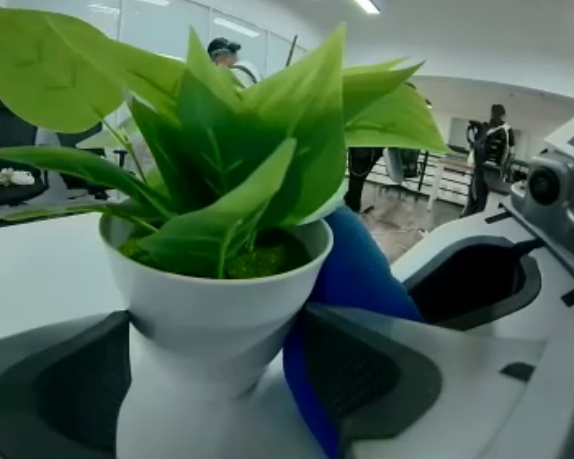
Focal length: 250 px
- Find the depth of the surface at (236, 2).
- 235 cm
- Find the depth of the surface at (218, 35).
- 236 cm
- Find the depth of the surface at (175, 2).
- 179 cm
- Find the depth of the surface at (64, 201).
- 161 cm
- Find the depth of the surface at (215, 10).
- 219 cm
- Find the depth of the surface at (123, 12).
- 144 cm
- Work out how far the surface at (167, 8) is from the camera's viewpoint.
- 176 cm
- What distance separates the surface at (167, 8) from the surface at (236, 2)?
- 105 cm
